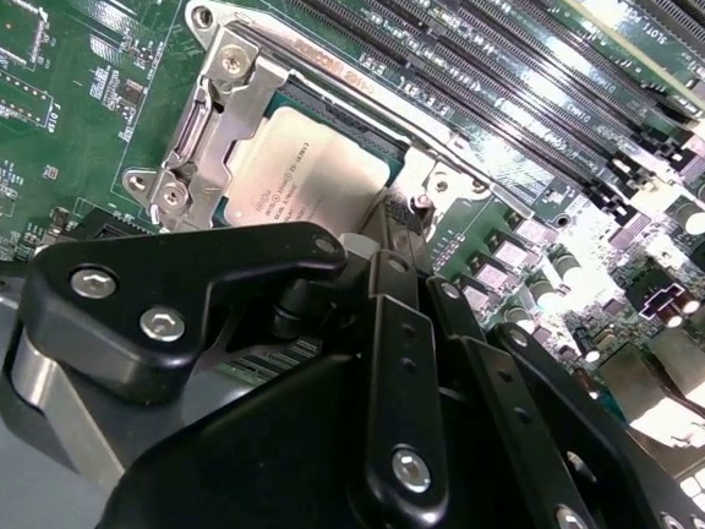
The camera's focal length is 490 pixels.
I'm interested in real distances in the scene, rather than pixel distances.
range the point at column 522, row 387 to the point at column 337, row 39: 4 inches.
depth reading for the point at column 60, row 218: 6 inches.
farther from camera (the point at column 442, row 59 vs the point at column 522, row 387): The point at column 442, row 59.
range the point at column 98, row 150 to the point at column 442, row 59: 4 inches.
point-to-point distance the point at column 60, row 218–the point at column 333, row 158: 4 inches.
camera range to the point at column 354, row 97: 5 inches.
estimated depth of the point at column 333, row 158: 6 inches.
